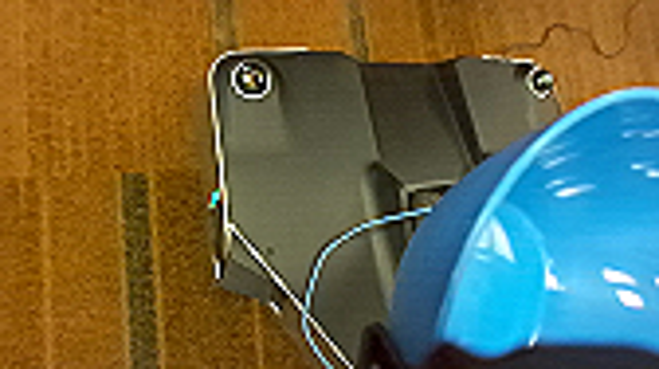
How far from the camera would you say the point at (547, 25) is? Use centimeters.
108.9
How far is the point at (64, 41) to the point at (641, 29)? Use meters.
1.685
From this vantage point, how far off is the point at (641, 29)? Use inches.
47.9
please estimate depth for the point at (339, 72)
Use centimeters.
52.8
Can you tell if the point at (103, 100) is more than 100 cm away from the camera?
no
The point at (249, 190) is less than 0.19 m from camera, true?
no
